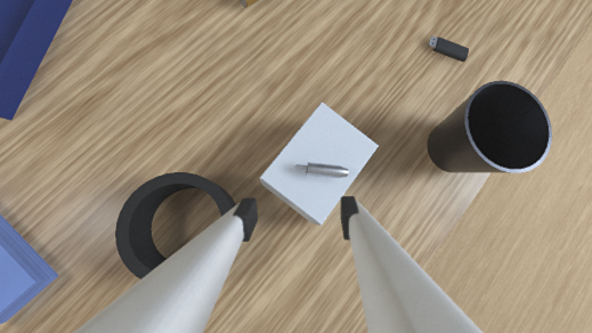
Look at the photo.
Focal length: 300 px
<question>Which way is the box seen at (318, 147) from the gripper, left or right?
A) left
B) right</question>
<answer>B</answer>
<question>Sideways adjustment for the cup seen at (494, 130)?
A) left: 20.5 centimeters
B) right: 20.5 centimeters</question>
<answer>B</answer>
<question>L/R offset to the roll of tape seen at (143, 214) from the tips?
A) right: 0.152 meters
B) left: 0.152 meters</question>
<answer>B</answer>
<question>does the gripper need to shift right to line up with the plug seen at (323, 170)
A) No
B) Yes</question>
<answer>B</answer>
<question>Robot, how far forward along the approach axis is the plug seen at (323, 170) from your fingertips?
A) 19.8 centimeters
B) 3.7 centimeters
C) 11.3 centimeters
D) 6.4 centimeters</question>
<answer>C</answer>
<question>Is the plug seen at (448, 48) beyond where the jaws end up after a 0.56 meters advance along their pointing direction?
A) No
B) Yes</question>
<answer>A</answer>
